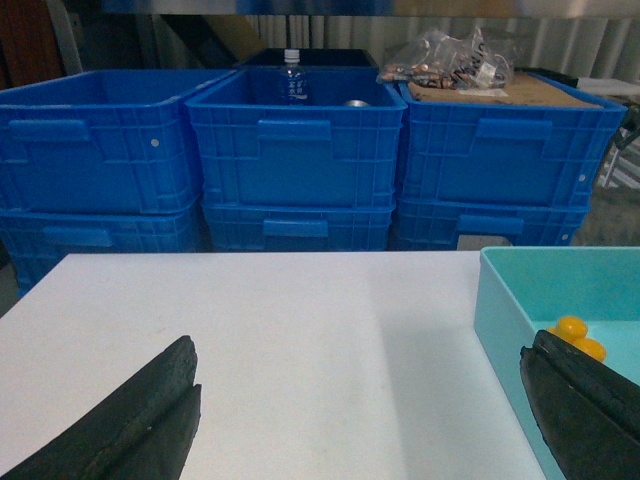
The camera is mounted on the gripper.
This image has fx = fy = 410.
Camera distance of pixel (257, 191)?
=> 63.2 cm
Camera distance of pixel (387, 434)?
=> 35.5 cm
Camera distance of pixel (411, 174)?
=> 65.5 cm
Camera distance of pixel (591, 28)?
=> 186.5 cm
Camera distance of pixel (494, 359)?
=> 41.5 cm
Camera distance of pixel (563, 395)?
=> 8.7 cm
